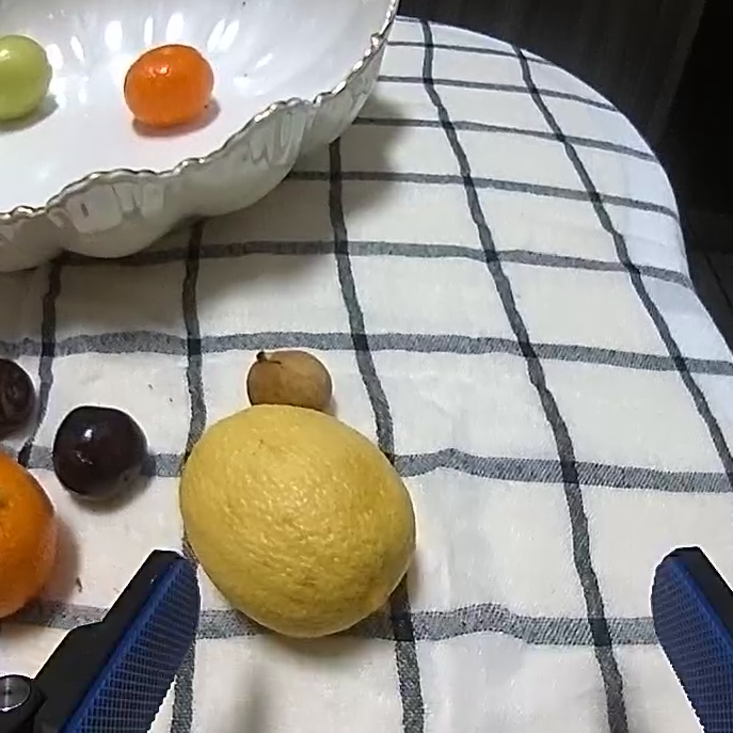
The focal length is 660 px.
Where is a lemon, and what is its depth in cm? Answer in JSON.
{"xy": [298, 522], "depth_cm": 13.6}
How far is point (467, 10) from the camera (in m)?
0.737
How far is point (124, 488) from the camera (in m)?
0.188
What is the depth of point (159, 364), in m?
0.219
